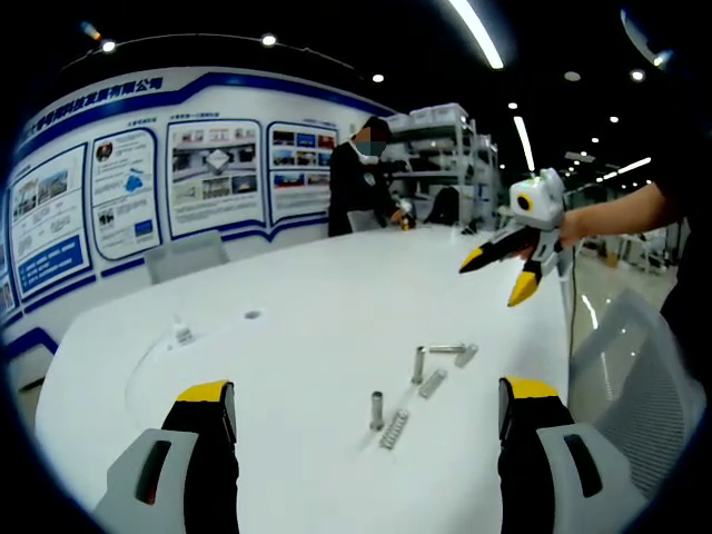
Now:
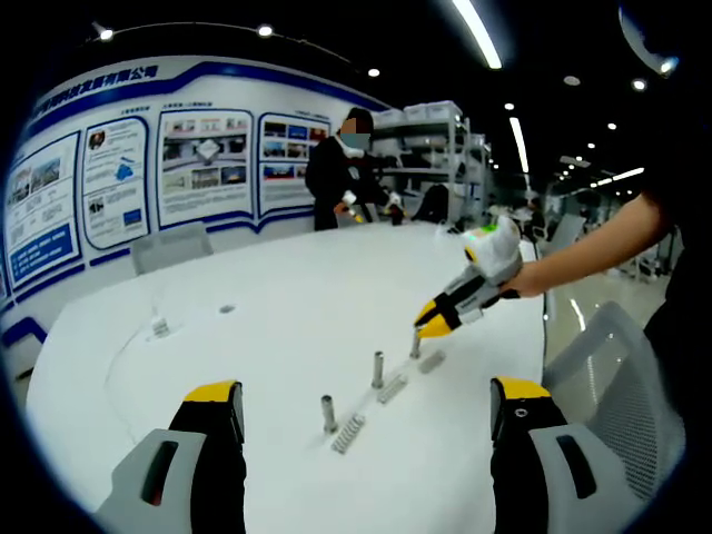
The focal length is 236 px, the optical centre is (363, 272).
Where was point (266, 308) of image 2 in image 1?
[293, 312]
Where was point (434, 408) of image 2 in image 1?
[473, 399]
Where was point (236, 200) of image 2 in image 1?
[248, 209]
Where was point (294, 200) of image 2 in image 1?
[306, 208]
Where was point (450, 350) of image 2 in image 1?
[482, 343]
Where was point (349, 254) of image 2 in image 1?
[369, 258]
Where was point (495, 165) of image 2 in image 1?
[502, 165]
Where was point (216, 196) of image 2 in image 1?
[227, 205]
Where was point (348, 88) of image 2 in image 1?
[353, 94]
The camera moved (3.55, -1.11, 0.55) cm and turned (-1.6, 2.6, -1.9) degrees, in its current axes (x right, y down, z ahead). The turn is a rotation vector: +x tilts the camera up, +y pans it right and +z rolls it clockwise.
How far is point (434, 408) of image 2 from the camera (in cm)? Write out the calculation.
Match in image 1: (473, 399)
Lens distortion: too large to triangulate
Depth ≈ 25.5 cm
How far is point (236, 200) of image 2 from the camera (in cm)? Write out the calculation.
Match in image 1: (248, 209)
Lens distortion: too large to triangulate
Depth ≈ 195.1 cm
